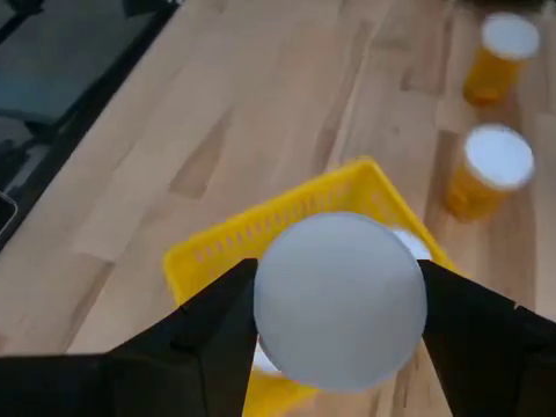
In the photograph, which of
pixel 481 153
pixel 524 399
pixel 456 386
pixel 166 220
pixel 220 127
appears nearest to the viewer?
pixel 524 399

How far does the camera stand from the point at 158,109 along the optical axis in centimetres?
37.3

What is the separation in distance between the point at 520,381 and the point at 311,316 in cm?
4.6

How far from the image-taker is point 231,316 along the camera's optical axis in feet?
0.25

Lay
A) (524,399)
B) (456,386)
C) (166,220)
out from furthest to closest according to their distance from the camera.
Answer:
(166,220) > (456,386) > (524,399)

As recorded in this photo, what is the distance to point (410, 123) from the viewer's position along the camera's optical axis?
1.122 ft

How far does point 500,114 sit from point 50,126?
42.4 centimetres

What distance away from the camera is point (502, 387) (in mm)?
62

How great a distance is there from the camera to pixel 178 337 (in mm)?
65

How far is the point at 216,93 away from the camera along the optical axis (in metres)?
0.38

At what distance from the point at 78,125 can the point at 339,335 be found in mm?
361

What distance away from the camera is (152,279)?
0.949 ft

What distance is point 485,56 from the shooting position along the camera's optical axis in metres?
0.31

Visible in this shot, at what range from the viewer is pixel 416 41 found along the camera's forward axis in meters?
0.40

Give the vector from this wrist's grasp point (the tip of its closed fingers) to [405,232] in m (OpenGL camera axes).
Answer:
(0.061, 0.004, -0.122)

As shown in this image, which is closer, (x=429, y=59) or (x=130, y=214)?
(x=130, y=214)

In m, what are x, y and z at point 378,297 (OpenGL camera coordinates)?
(0.025, -0.022, -0.091)

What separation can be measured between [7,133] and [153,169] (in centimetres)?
15.1

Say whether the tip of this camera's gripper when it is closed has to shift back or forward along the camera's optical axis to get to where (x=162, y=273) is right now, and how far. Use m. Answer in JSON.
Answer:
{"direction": "forward", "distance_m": 0.183}

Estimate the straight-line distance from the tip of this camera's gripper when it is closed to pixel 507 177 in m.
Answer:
0.18

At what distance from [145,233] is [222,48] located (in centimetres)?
22.3

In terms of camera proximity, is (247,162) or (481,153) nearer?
(481,153)

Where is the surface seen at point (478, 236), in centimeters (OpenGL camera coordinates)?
(15.7, -2.2, -28.2)

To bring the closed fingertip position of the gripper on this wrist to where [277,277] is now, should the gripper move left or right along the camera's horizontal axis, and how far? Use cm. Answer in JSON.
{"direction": "left", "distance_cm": 1.9}

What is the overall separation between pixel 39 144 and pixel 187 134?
133 mm

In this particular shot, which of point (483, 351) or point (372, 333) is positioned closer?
point (483, 351)

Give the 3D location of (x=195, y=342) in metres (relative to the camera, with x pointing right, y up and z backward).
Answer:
(-0.013, -0.022, -0.063)
